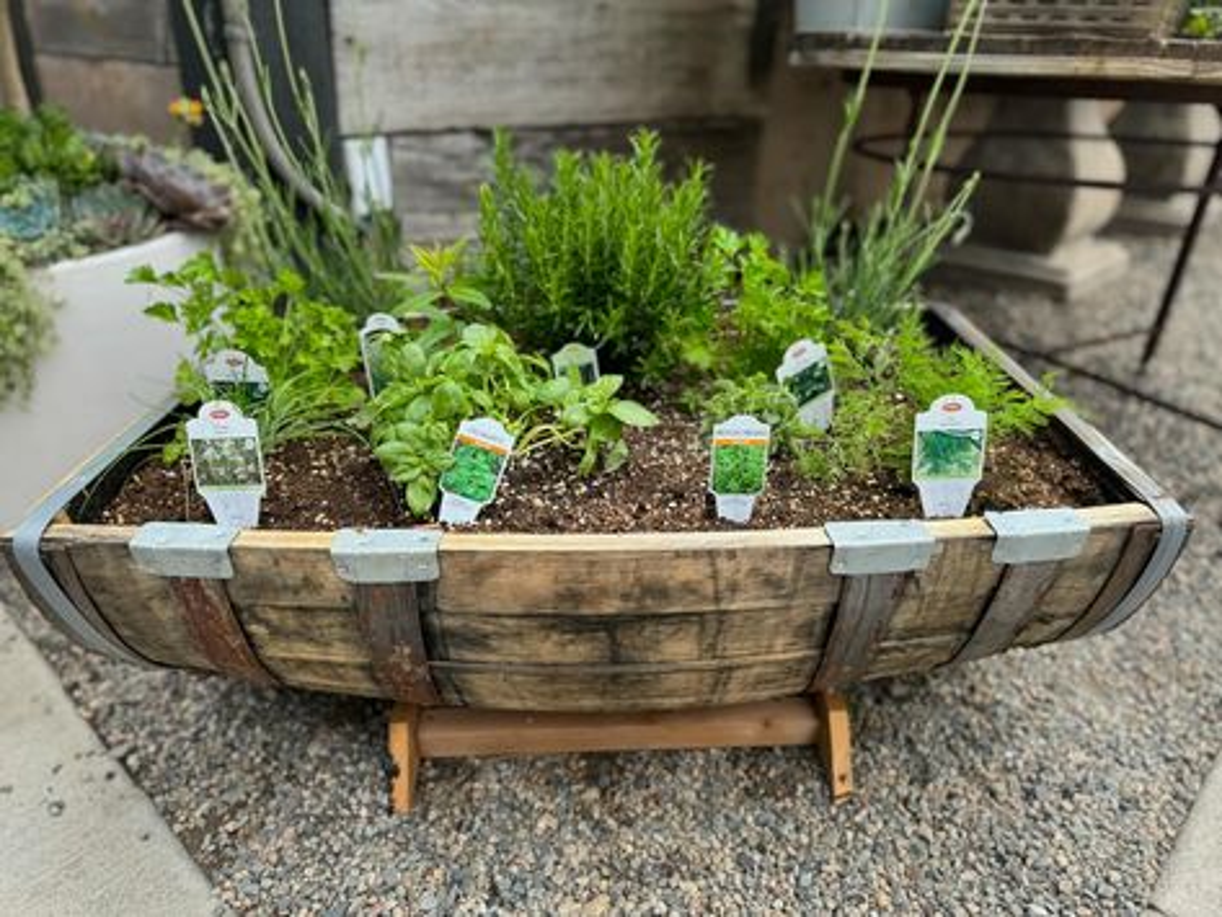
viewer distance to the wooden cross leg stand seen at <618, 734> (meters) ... 1.147
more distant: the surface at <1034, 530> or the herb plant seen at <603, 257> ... herb plant seen at <603, 257>
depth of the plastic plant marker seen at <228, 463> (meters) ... 1.015
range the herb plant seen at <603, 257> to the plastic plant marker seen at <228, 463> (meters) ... 0.405
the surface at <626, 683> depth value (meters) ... 1.025
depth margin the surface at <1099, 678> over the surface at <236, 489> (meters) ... 0.303
